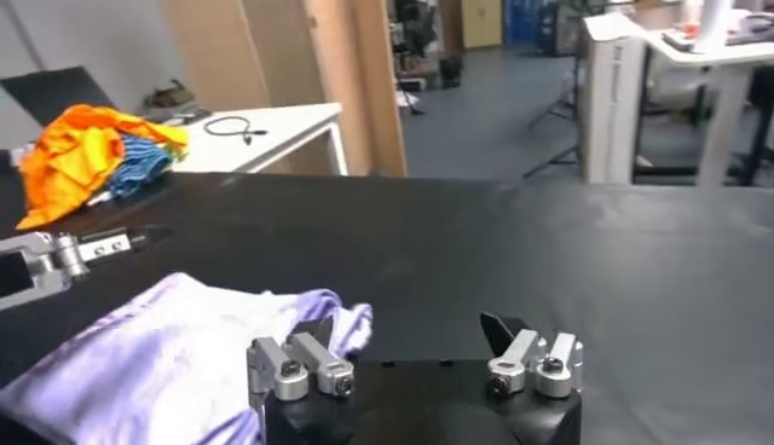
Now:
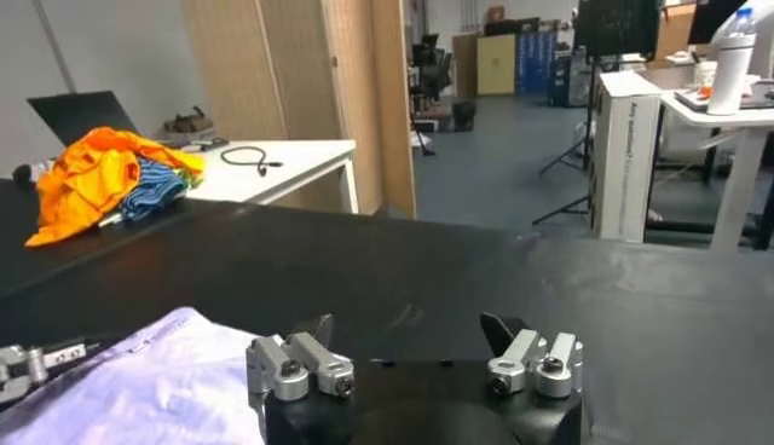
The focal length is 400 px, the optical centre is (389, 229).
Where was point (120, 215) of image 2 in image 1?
[108, 193]
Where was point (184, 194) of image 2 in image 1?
[171, 167]
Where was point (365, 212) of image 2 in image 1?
[355, 173]
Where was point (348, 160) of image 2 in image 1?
[334, 123]
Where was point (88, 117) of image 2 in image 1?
[63, 95]
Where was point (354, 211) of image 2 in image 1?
[344, 172]
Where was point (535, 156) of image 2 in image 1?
[524, 109]
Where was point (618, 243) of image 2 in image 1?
[605, 186]
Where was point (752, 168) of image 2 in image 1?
[736, 106]
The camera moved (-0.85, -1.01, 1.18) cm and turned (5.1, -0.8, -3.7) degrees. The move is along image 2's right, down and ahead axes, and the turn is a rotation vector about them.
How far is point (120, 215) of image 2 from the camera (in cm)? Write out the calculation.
Match in image 1: (108, 193)
Lens distortion: small
Corrected for the turn = (108, 193) rotated by (-5.1, 0.8, 3.7) degrees = (120, 211)
Disparity in y = 211 − 215 = -4 px, too small to triangulate
Depth ≈ 85.0 cm
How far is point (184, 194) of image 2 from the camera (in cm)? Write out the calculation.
Match in image 1: (171, 167)
Lens distortion: small
Corrected for the turn = (171, 167) rotated by (-5.1, 0.8, 3.7) degrees = (184, 190)
Disparity in y = 190 − 194 = -4 px, too small to triangulate
Depth ≈ 98.9 cm
